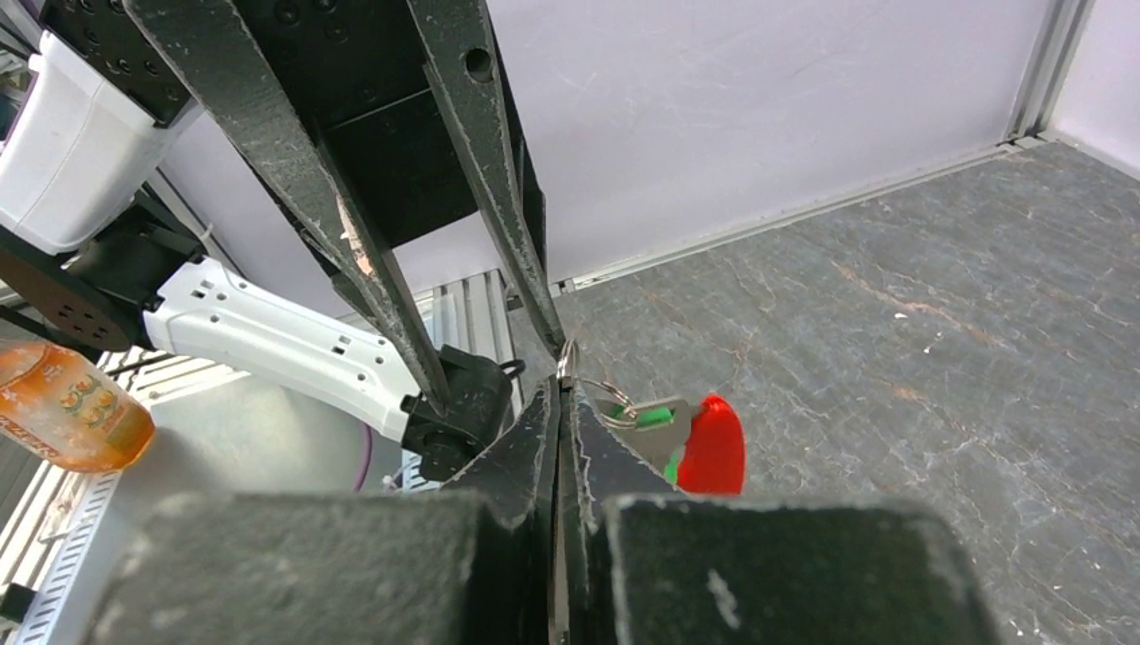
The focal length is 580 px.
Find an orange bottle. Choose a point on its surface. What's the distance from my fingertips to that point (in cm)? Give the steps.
Where the fingertips would meet: pixel (561, 390), depth ≈ 15.0 cm
Orange bottle: pixel (73, 417), depth ≈ 58.7 cm
Ahead = object depth - fingertip depth = 58.7 - 15.0 = 43.7 cm
Right of the fingertips ≈ -50.2 cm
Down from the fingertips ≈ 7.8 cm
Total distance = √(ahead² + right² + down²) = √(43.7² + (-50.2)² + 7.8²) = 67.0 cm
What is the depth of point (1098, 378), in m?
0.474
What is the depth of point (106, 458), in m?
0.628
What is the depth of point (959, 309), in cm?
55.4
